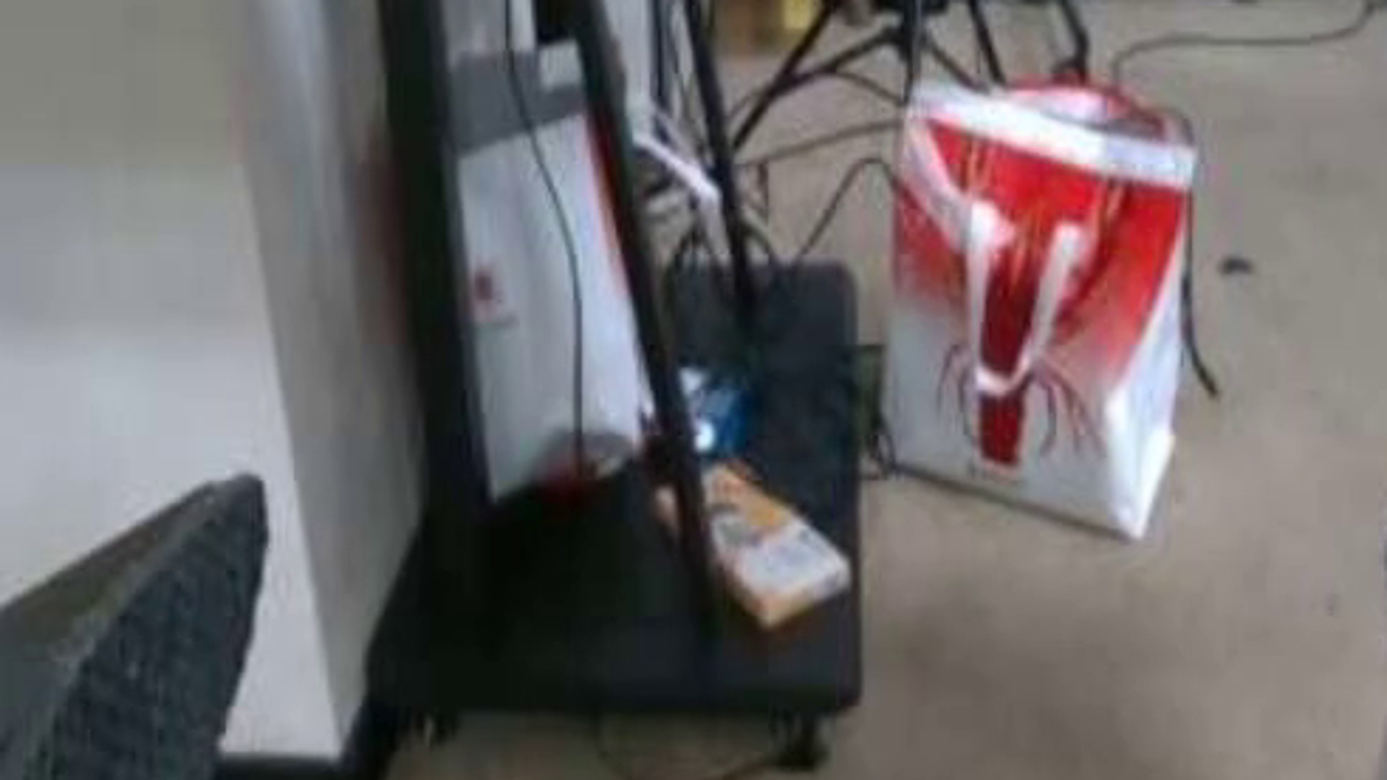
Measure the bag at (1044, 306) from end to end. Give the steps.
True span ≈ 27.9 cm
Edge pixels: (894, 296), (1179, 315)
Apparent span = √((1179 − 894)² + (315 − 296)²) = 286 px
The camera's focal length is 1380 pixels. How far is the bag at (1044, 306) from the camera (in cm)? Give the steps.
Depth = focal length × true span ÷ apparent span = 1380 × 27.9 ÷ 286 = 134.6 cm
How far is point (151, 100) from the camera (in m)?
0.91
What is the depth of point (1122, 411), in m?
1.33
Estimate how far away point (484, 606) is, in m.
1.19
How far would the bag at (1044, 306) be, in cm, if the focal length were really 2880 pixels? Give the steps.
Depth = focal length × true span ÷ apparent span = 2880 × 27.9 ÷ 286 = 281.0 cm
